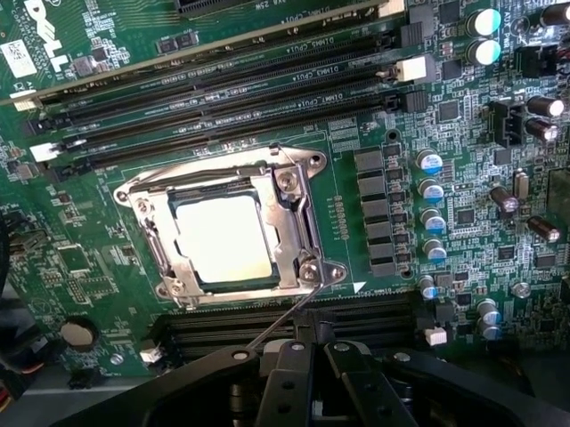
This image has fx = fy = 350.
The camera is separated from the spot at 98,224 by 17.8 centimeters.
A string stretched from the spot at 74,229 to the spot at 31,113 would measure 5.9 centimeters.
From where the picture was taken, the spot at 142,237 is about 17.8 centimeters away.
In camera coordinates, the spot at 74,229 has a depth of 18.2 centimeters.
